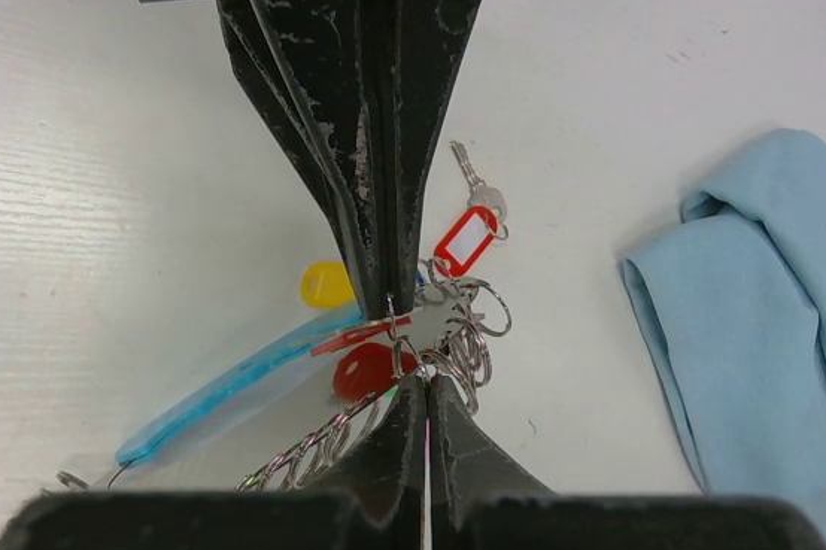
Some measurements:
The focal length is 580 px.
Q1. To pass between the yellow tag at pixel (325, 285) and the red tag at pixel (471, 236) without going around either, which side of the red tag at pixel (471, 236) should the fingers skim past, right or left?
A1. left

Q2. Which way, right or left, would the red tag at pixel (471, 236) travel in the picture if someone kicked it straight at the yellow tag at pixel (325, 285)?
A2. left

